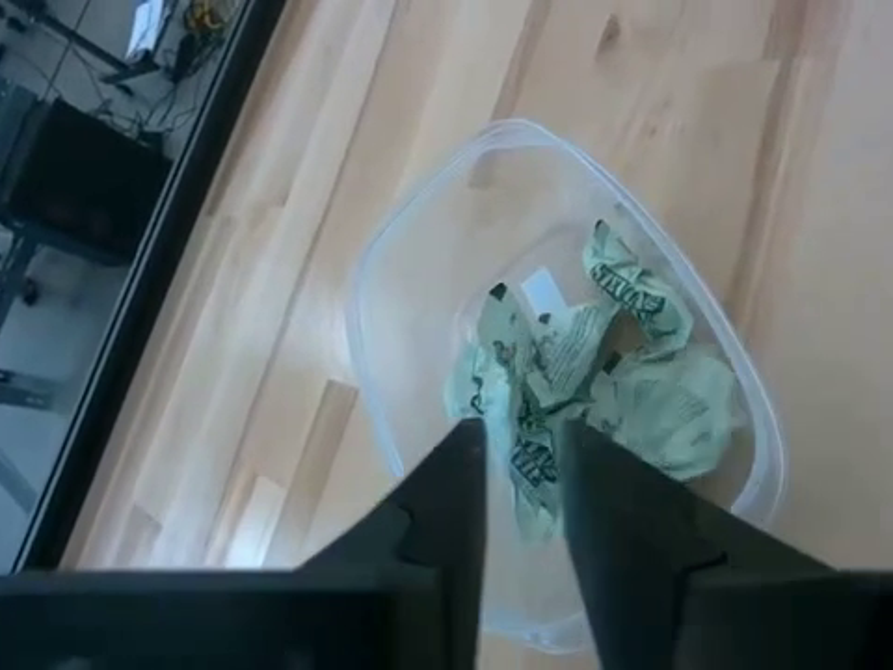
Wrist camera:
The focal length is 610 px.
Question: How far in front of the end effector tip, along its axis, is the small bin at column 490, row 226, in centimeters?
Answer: 14.7 centimeters

